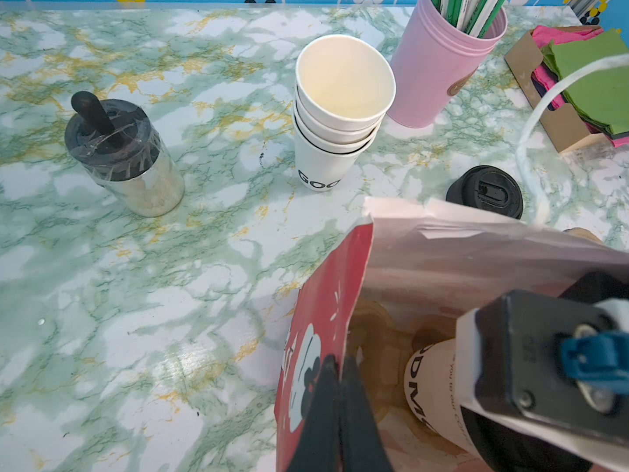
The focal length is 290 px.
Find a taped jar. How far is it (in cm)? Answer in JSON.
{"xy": [125, 157], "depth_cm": 24.1}
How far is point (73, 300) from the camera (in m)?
0.287
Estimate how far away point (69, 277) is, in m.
0.294
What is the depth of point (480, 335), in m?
0.095
